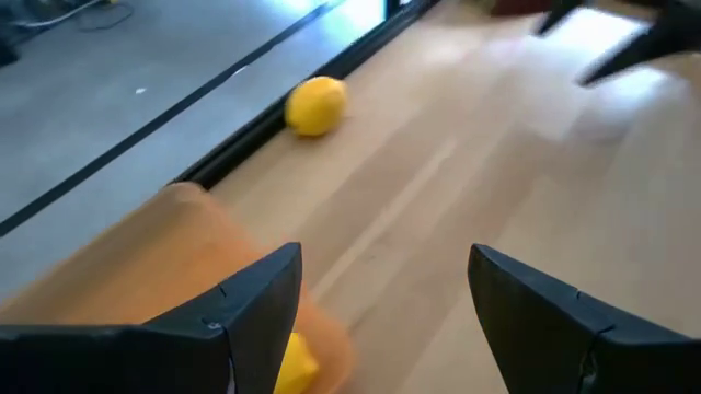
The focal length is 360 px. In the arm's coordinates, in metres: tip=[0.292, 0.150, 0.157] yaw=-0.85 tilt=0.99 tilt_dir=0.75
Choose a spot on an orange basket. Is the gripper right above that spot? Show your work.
Orange basket: at (176, 247)
Going straight down, the gripper lands at: (381, 372)
Offset right in the image ≈ -0.166 m
Offset up in the image ≈ 0.096 m
Image right, in the arm's axes = (cos(yaw), sin(yaw)) = (cos(-0.85), sin(-0.85)) = (0.660, -0.751)
Image up, in the arm's axes = (-sin(yaw), cos(yaw)) = (0.751, 0.660)
Move = offset right × image right + offset up × image up = -0.166 × (0.660, -0.751) + 0.096 × (0.751, 0.660) = (-0.037, 0.188) m
New position = tip + move = (0.292, 0.150) + (-0.037, 0.188) = (0.255, 0.338) m
Length of the move = √((-0.037)² + 0.188²) = 0.192 m
Lined up (within 0.02 m)? 0.192 ≥ 0.02, so no
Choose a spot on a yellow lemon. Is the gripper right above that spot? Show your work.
Yellow lemon: at (314, 108)
Going straight down, the gripper lands at: (381, 372)
Offset right in the image ≈ -0.054 m
Offset up in the image ≈ 0.228 m
Image right, in the arm's axes = (cos(yaw), sin(yaw)) = (cos(-0.85), sin(-0.85)) = (0.660, -0.751)
Image up, in the arm's axes = (-sin(yaw), cos(yaw)) = (0.751, 0.660)
Move = offset right × image right + offset up × image up = -0.054 × (0.660, -0.751) + 0.228 × (0.751, 0.660) = (0.136, 0.191) m
New position = tip + move = (0.292, 0.150) + (0.136, 0.191) = (0.428, 0.341) m
Length of the move = √(0.136² + 0.191²) = 0.234 m
Lined up (within 0.02 m)? 0.234 ≥ 0.02, so no
